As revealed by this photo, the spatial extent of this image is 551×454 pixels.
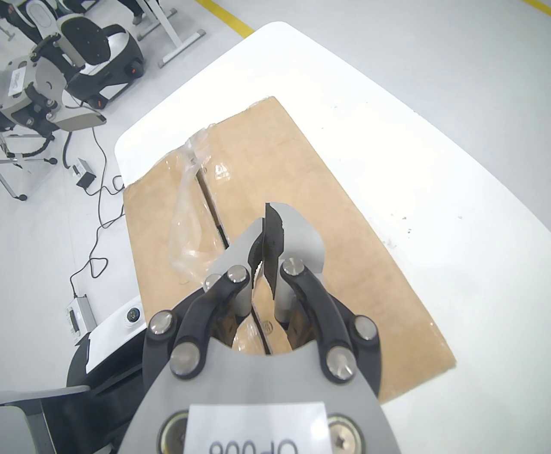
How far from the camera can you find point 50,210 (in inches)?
60.25

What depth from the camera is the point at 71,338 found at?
1141 millimetres

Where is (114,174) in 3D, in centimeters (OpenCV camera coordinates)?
(-106.6, -31.9, 143.6)

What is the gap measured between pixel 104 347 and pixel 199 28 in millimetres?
2347

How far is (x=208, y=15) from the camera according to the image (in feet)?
5.675

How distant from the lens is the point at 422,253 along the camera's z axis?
0.288 meters

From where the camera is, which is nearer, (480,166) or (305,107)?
(480,166)

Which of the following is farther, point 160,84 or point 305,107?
point 160,84

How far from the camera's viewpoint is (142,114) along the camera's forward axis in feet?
5.102

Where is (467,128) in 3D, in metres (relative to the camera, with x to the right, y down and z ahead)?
(0.998, -0.447, 0.920)

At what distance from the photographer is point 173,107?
55.2cm

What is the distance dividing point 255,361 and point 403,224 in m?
0.332

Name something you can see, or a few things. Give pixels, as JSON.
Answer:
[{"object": "clear packing tape", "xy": [185, 241]}]

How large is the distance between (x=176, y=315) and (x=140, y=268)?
19.5 centimetres

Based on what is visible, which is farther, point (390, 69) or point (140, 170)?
point (390, 69)

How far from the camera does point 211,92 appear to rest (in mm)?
525

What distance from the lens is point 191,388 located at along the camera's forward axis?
0.051 meters

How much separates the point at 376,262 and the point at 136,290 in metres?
1.295
